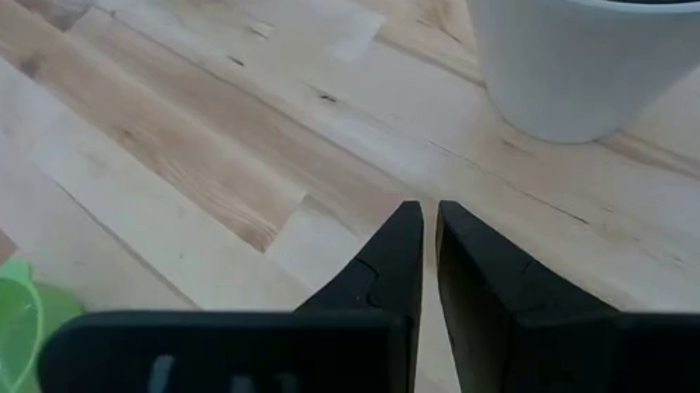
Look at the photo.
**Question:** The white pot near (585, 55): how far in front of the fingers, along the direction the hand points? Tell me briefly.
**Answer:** 6.8 cm ahead.

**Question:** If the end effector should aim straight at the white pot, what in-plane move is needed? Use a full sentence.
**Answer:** 6.0 cm to the right and 2.8 cm up should do it.

